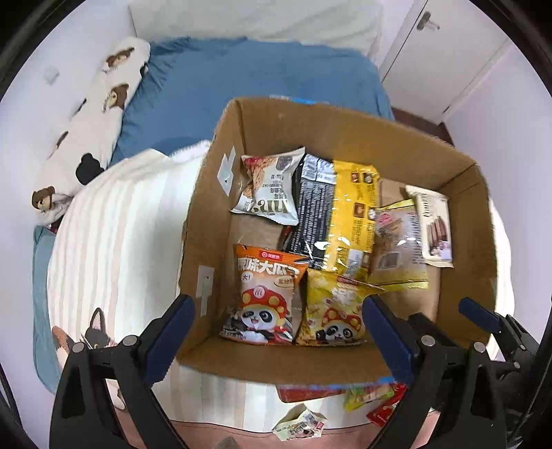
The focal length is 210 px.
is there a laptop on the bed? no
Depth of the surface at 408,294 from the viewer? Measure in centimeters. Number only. 23.4
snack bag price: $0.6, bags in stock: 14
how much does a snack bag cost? $0.6
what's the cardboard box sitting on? a bed
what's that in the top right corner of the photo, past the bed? a white door
